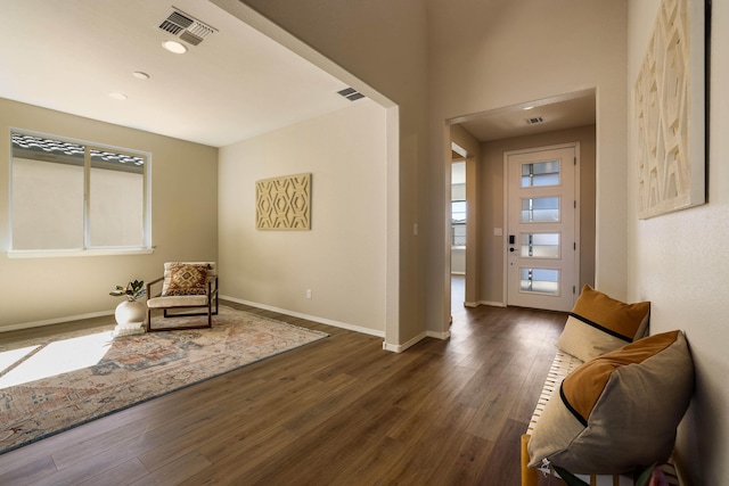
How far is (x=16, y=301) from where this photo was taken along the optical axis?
3961 millimetres

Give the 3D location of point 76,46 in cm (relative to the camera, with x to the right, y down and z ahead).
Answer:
(-244, -167, 272)

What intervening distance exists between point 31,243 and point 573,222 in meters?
7.41

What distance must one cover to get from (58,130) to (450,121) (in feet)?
16.5

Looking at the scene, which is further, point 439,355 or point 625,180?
point 439,355

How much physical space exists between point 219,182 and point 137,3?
12.8 feet

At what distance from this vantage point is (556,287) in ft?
16.0

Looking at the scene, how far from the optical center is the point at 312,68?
3129mm

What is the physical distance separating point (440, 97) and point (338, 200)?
1710mm

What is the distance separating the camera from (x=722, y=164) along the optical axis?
0.87 metres

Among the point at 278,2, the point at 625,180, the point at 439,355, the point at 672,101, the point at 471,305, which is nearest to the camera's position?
the point at 672,101

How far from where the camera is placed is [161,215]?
5.23 m

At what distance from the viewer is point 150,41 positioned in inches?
105

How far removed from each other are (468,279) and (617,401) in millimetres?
4615

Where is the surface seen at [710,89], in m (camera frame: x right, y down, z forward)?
(1.02, -0.46, 0.95)

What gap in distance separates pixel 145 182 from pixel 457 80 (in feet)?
16.0

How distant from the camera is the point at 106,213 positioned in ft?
15.8

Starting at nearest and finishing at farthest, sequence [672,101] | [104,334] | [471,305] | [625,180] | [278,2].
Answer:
[672,101] < [278,2] < [625,180] < [104,334] < [471,305]

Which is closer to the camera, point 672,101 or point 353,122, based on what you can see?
point 672,101

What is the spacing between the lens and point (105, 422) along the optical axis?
2000 mm

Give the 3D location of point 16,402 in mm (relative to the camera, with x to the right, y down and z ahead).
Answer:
(-2376, 1089, 2193)

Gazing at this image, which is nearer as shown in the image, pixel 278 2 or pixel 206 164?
pixel 278 2

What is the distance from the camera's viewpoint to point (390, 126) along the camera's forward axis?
321 centimetres
